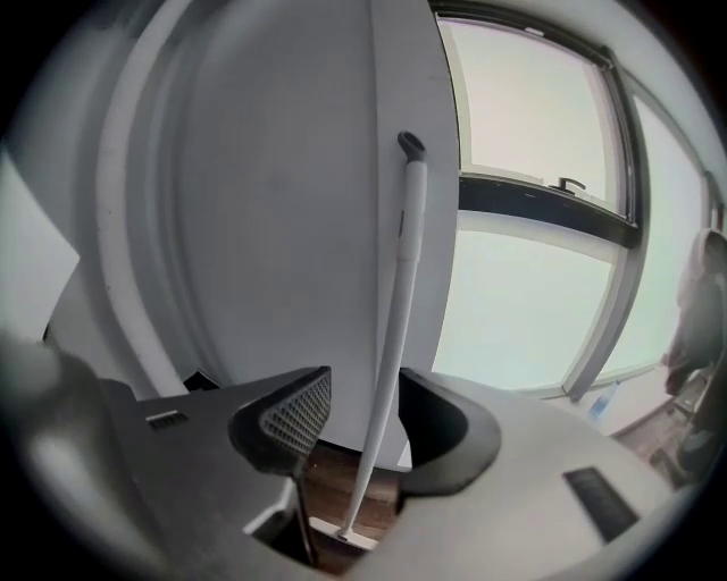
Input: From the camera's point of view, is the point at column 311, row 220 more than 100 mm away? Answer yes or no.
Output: yes
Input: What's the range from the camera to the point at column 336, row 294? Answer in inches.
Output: Somewhere near 10.4 in.
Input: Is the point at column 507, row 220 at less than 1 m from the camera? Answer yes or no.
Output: yes
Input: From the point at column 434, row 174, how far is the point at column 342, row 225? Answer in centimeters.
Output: Estimated: 13.0 cm.
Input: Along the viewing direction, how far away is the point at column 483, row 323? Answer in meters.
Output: Its depth is about 0.542 m.
